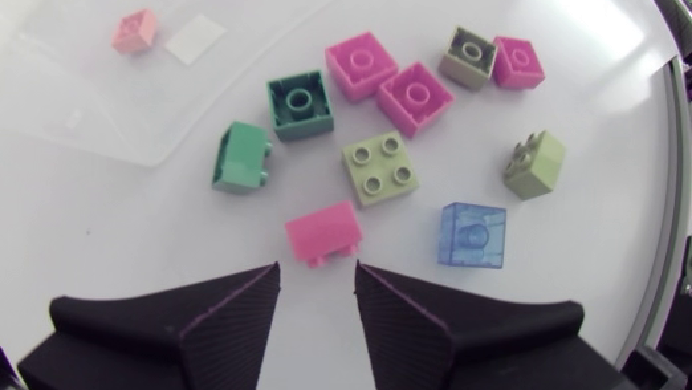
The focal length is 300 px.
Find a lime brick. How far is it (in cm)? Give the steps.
Position in the image: (382, 169)
Opposite edges: (369, 138), (389, 198)
Apparent span = sqrt((389 - 369)**2 + (198 - 138)**2) = 63 px
True span ~ 3.2 cm
Distance = focal length * true span / apparent span = 300 * 3.2 / 63 = 15.2 cm
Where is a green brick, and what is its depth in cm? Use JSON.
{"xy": [247, 157], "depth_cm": 14.2}
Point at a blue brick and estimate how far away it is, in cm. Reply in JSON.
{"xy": [473, 234], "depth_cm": 13.4}
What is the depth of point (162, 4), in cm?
21.2
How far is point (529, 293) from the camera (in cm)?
14.3
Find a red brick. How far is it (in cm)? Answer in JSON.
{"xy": [325, 231], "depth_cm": 13.1}
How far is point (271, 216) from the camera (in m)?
0.165
